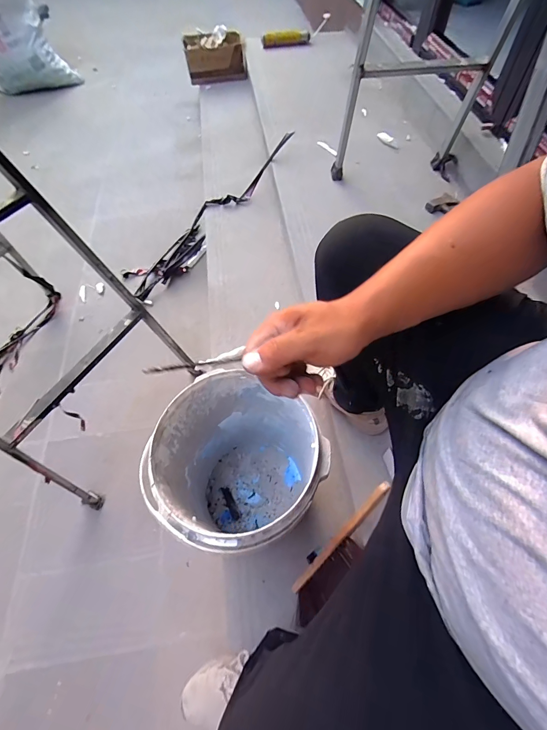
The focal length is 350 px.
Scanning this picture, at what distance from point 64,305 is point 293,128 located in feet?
3.916

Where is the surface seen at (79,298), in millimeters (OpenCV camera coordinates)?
(-802, -278, 1456)

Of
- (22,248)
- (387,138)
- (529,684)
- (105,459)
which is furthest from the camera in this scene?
(387,138)

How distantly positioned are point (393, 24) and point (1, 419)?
7.421 feet

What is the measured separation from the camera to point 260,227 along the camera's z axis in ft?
4.757

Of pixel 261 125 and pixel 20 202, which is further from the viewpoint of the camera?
pixel 261 125

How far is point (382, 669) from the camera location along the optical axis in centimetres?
34.8

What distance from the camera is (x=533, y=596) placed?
0.841 feet

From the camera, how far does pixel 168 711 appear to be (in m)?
0.840

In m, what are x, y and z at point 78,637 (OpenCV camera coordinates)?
(-0.479, 0.668, 0.899)

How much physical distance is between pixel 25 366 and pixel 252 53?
1.855 m

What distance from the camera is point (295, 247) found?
117.4 centimetres

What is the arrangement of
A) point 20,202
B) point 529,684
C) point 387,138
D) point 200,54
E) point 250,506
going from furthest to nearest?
point 200,54, point 387,138, point 250,506, point 20,202, point 529,684

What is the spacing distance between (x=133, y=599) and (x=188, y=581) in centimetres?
13.9

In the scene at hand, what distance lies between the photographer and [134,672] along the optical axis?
87.1cm

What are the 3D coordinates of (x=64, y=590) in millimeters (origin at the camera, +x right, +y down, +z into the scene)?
(-536, 576, 935)

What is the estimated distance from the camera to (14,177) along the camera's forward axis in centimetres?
68.0

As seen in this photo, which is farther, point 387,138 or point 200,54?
point 200,54

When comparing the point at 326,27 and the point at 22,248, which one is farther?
the point at 326,27

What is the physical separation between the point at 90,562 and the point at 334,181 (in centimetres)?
147.9

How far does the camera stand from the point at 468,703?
0.319 meters

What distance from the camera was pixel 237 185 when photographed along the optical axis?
5.440ft

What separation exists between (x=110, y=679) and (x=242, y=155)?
1875 millimetres
